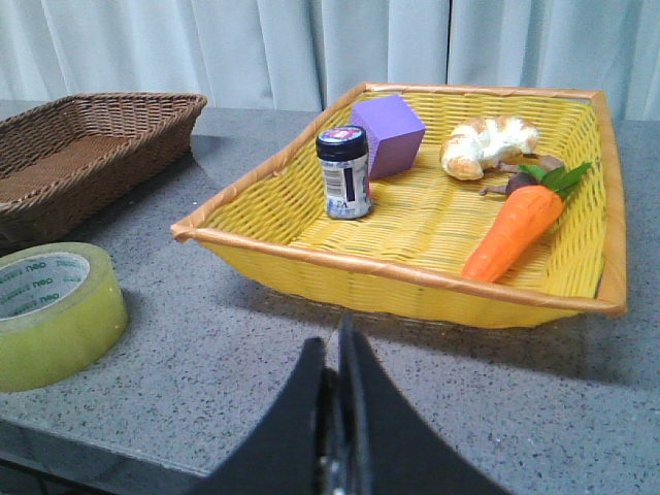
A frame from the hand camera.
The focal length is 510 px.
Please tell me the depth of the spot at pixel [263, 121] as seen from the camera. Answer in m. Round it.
0.80

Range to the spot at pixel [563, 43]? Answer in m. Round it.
0.67

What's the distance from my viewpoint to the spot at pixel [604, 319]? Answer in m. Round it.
0.36

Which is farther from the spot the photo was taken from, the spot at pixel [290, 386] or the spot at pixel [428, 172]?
spot at pixel [428, 172]

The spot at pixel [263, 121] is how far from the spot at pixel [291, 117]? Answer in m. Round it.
0.05

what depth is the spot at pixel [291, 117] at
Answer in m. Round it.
0.81

